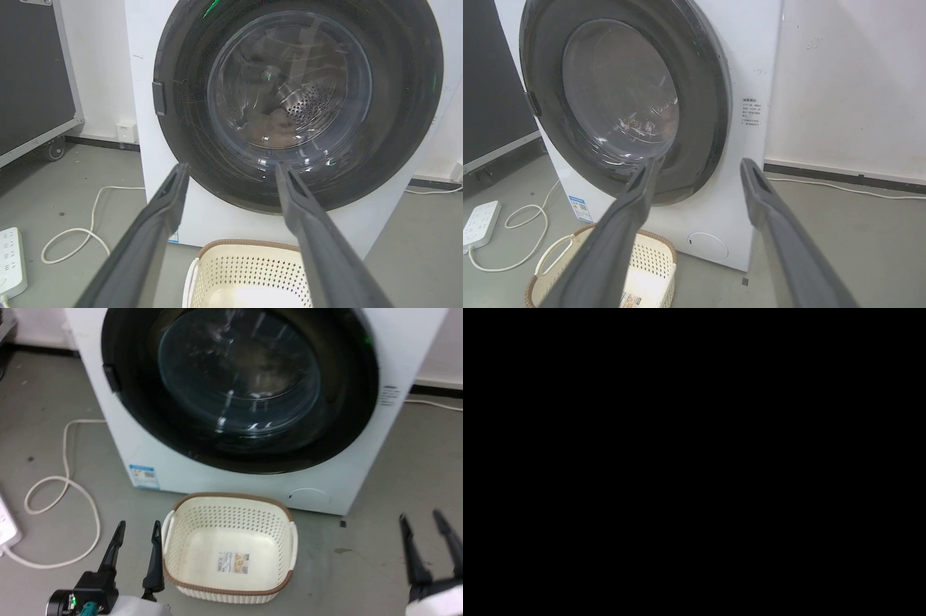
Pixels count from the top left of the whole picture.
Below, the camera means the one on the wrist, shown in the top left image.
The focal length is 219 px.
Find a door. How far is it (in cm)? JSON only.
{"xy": [396, 89], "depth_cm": 35.4}
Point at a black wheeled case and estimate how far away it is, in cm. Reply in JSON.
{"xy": [4, 80], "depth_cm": 70.3}
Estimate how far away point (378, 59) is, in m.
0.351
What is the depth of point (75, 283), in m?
0.547
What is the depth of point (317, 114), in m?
0.460
